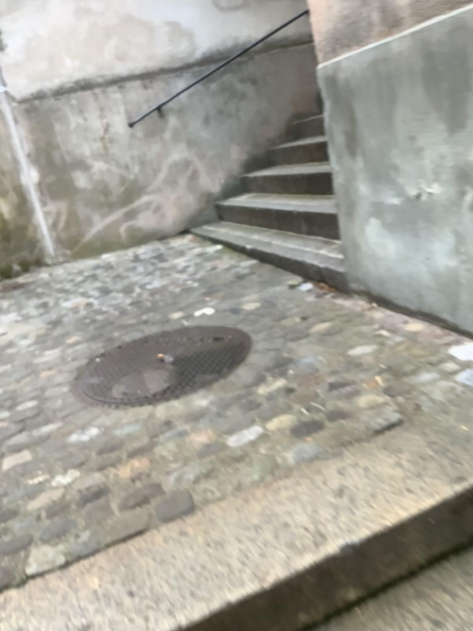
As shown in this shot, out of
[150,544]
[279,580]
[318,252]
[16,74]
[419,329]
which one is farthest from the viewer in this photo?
[16,74]

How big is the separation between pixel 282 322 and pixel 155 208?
2.77 meters

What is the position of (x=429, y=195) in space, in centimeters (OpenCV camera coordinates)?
(62, -39, 179)

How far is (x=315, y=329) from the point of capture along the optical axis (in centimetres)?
218

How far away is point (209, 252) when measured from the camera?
387cm

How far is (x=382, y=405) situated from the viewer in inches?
62.2

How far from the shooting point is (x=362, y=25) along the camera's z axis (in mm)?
1868

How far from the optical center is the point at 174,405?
184cm

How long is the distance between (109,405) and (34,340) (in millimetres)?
1072

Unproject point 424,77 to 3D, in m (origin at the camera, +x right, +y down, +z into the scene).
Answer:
(0.57, -0.72, 1.67)

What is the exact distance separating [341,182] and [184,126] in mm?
2904

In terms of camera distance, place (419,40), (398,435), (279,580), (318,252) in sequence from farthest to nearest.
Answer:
(318,252)
(419,40)
(398,435)
(279,580)

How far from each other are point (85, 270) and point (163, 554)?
3.24m

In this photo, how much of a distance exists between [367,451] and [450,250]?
0.76 m

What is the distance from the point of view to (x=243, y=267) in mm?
3314

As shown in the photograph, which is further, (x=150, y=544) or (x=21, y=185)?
(x=21, y=185)

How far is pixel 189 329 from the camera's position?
98.8 inches

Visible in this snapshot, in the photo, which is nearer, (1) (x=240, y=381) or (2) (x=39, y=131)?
(1) (x=240, y=381)

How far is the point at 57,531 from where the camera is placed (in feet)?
4.34

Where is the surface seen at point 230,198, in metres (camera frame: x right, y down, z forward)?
(-0.05, -0.98, 4.61)

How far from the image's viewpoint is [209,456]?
151 cm

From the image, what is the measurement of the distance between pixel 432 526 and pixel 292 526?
32cm

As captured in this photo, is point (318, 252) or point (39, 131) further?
point (39, 131)
